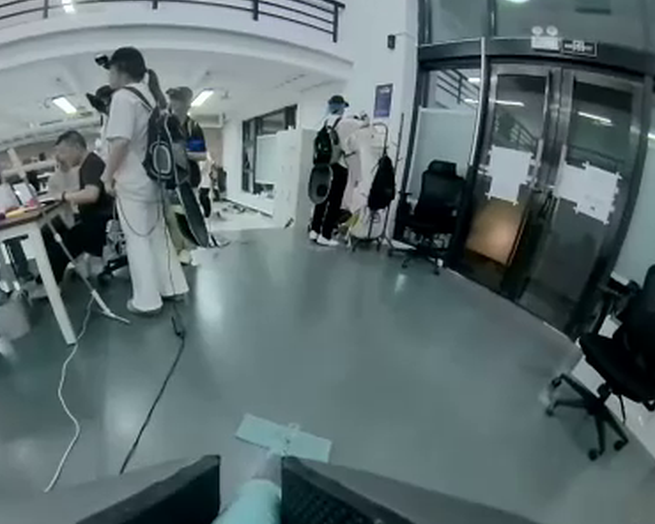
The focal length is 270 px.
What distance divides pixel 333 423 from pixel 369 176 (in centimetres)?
276.7

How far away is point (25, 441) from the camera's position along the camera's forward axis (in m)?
0.460

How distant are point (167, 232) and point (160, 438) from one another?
118.3 cm

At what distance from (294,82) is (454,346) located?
14.217 ft

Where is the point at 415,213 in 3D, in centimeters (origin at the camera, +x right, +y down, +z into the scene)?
(104.4, -59.0, 330.2)

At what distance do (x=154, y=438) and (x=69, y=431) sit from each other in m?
0.389

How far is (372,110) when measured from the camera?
135.77 inches

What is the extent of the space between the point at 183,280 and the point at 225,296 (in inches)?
13.29

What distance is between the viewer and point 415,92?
10.546 feet

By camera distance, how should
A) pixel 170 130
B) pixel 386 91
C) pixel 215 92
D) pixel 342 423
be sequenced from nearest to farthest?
1. pixel 342 423
2. pixel 170 130
3. pixel 386 91
4. pixel 215 92

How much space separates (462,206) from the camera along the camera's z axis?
9.855 ft

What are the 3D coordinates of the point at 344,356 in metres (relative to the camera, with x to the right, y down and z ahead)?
(0.106, 0.512, 1.424)

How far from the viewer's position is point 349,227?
3.291m

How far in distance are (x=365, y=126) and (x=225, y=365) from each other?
2862 millimetres

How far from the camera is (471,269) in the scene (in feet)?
10.153

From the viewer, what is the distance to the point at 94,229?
5.434 ft

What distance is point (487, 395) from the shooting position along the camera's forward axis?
131.0cm

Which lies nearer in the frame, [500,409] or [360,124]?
[500,409]

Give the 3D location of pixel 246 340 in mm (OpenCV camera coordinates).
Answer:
(-443, 435, 1398)

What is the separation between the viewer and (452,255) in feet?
10.419

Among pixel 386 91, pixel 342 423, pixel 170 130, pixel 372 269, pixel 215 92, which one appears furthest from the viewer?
pixel 215 92

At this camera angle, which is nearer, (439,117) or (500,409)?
(500,409)

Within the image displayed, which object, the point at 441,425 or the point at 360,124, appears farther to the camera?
the point at 360,124
